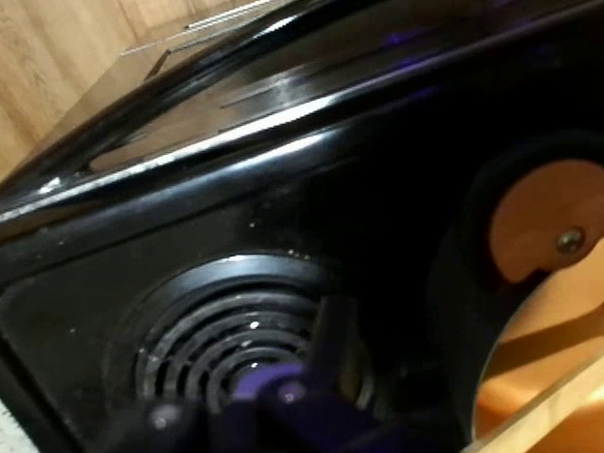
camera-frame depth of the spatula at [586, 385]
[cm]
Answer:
The spatula at [586, 385] sits about 39.2 centimeters away.
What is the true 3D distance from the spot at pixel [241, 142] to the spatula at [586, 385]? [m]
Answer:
My estimate is 0.246 meters.
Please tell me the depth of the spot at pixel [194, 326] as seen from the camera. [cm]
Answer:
Around 44.3 centimeters.
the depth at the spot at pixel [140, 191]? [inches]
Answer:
16.5 inches from the camera.
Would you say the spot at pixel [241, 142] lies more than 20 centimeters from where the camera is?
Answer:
Yes
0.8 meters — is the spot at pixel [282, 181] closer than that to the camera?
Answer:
Yes
